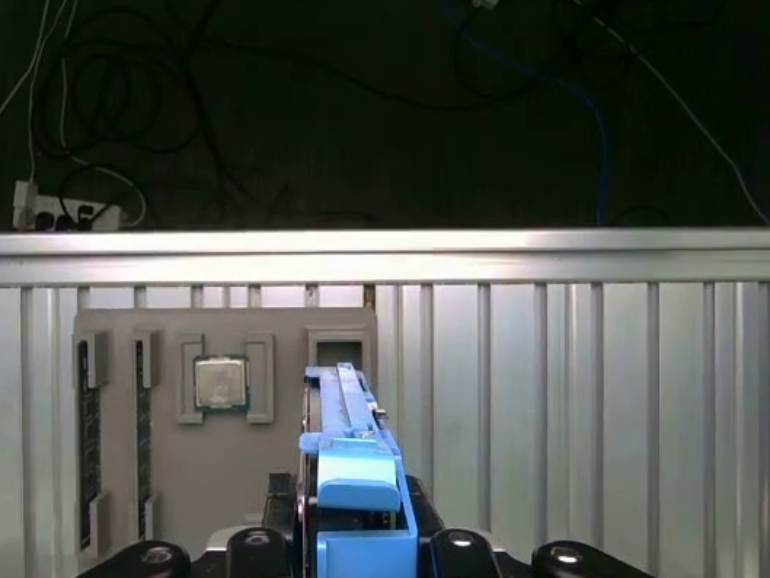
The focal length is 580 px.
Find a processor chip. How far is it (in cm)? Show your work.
Location: (220, 377)
Edges: (195, 382), (246, 382)
Size in the image = 246 - 195 = 51 px
True size: about 3.4 cm
Distance = focal length * true size / size in the image = 580 * 3.4 / 51 = 38.7 cm
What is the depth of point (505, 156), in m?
1.249
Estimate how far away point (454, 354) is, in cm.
40.2
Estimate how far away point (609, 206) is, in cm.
125.4
